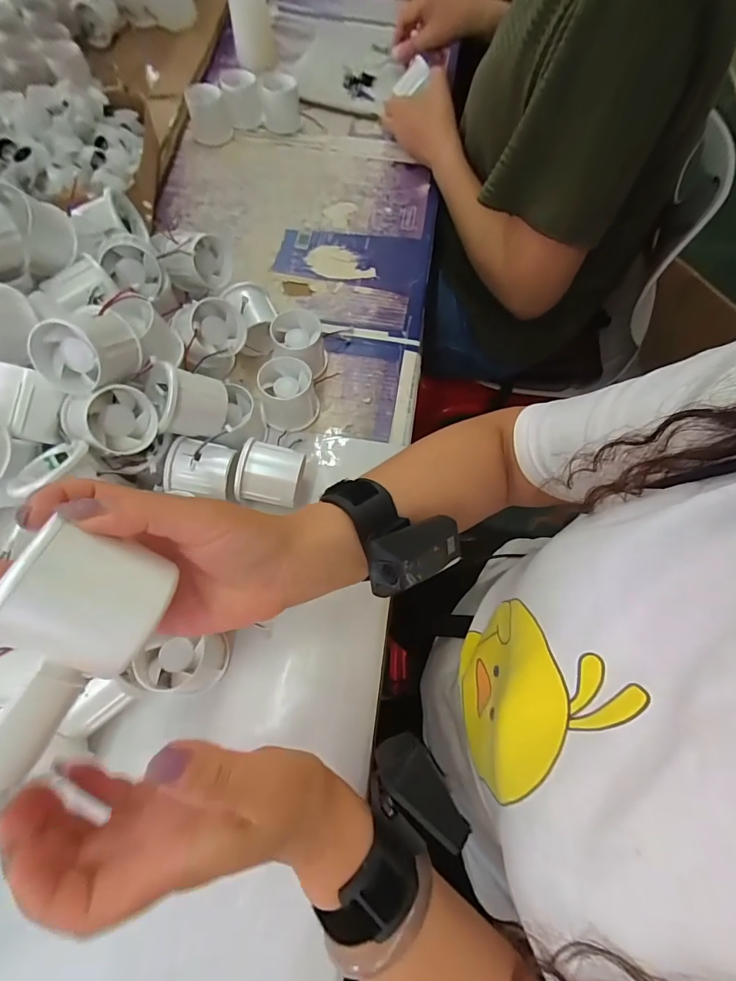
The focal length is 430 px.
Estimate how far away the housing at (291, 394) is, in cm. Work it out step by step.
Edges: (287, 356), (287, 431)
Physical size ≈ 7.3 cm
Apparent size = 431 - 356 = 75 px
Depth = focal length * physical size / apparent size = 430 * 7.3 / 75 = 41.9 cm
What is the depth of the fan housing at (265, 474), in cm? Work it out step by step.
Edges: (236, 466), (300, 483)
Physical size ≈ 6.0 cm
Apparent size = sqrt((300 - 236)^2 + (483 - 466)^2) = 66 px
Depth = focal length * physical size / apparent size = 430 * 6.0 / 66 = 39.1 cm
